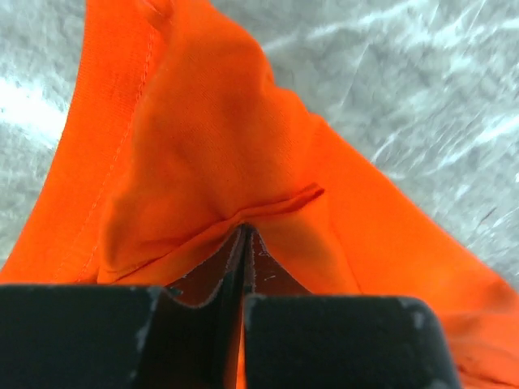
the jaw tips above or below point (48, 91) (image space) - Below.
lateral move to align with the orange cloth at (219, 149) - Left 0.9 cm.
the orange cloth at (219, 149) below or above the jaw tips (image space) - Above.
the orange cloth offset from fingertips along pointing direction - 1.1 cm.
